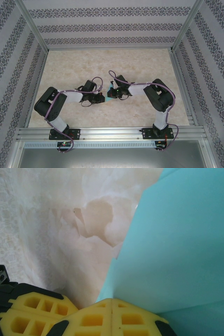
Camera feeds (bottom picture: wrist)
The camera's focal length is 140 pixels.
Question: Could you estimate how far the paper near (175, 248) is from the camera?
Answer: about 6.0 centimeters

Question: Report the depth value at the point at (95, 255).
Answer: about 9.7 centimeters

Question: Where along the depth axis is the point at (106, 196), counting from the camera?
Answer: about 8.0 centimeters

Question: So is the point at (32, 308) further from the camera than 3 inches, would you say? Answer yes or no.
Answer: yes

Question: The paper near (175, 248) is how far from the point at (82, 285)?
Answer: about 8.2 centimeters

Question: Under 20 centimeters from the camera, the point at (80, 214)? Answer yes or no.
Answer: yes

